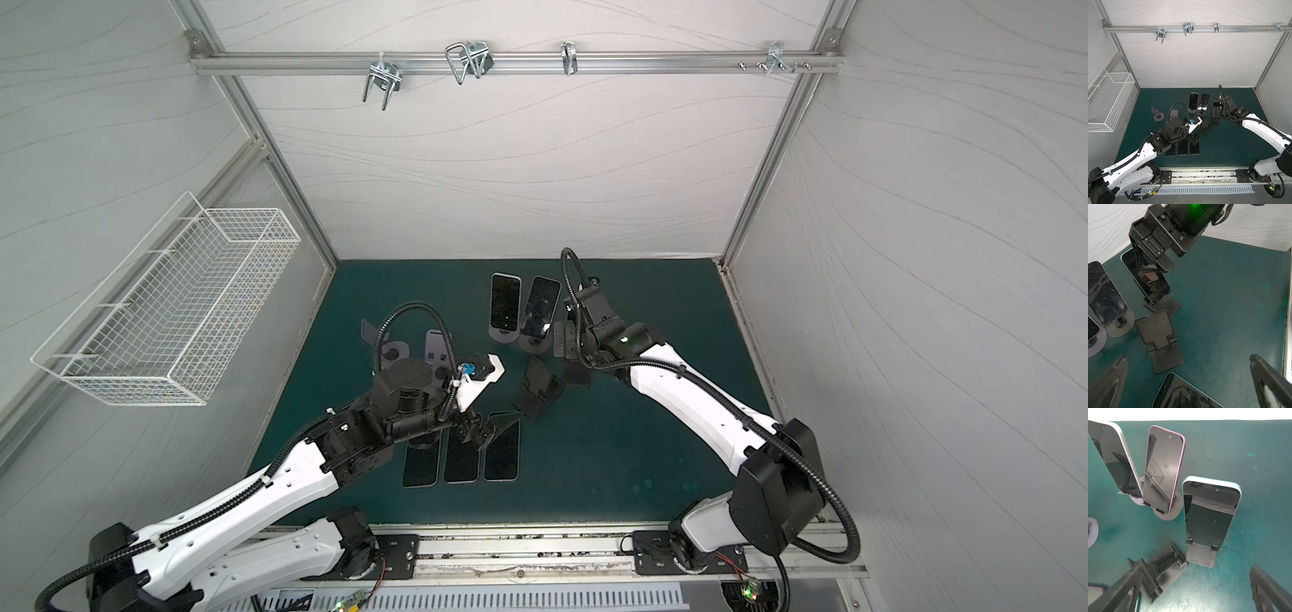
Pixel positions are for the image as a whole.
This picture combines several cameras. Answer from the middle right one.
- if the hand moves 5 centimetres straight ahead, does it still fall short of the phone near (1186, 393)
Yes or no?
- Yes
